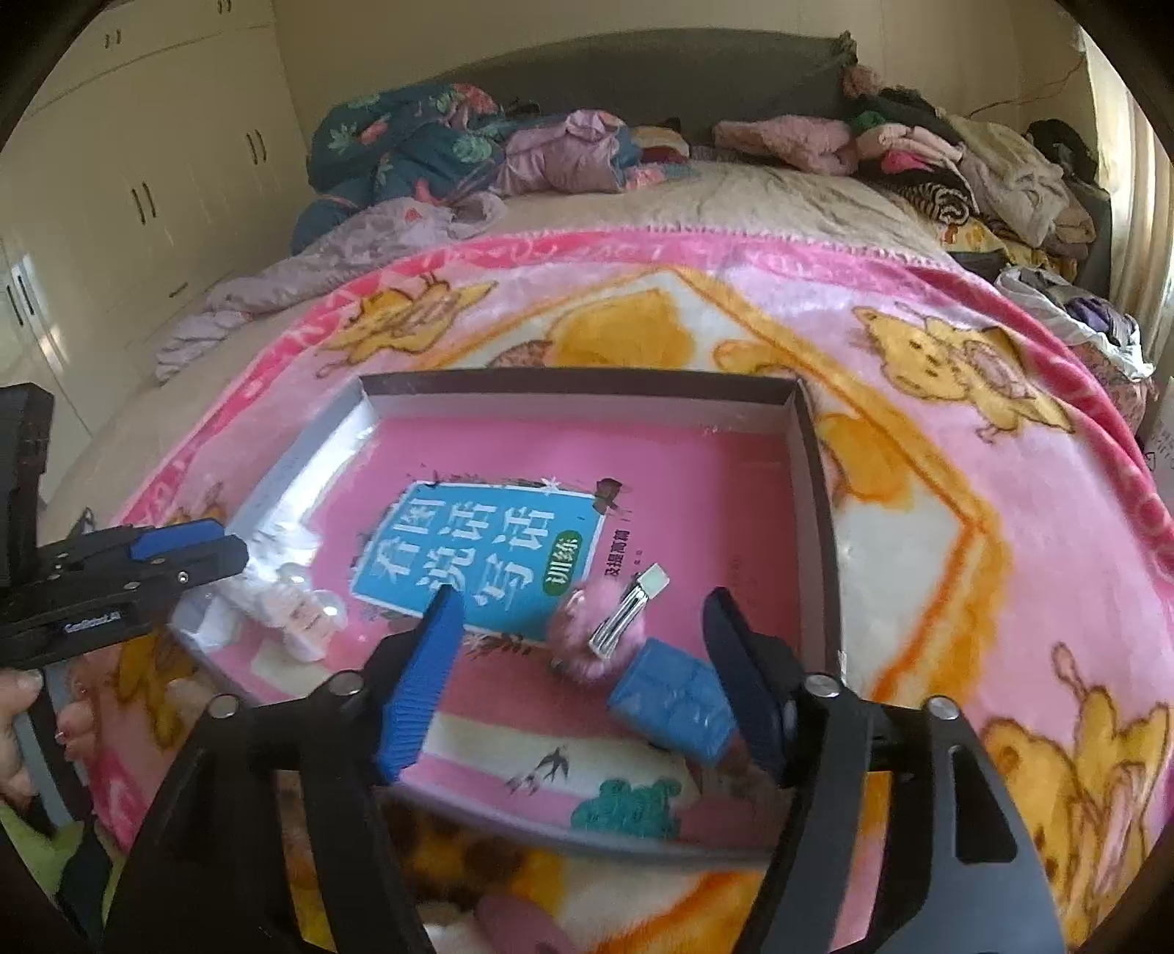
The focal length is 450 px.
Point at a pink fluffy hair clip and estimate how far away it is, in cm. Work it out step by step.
Pixel: (596, 630)
Endpoints: (570, 592), (644, 642)
Apparent size = √((644 - 570)² + (642 - 592)²) = 89 px
Actual size ≈ 3.2 cm
Depth = focal length · actual size / apparent size = 450 · 3.2 / 89 = 16.2 cm
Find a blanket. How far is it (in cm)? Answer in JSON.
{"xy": [960, 488], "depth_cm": 19.4}
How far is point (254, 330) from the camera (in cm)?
70.5
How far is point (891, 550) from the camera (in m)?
0.18
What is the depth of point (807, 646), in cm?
14.9
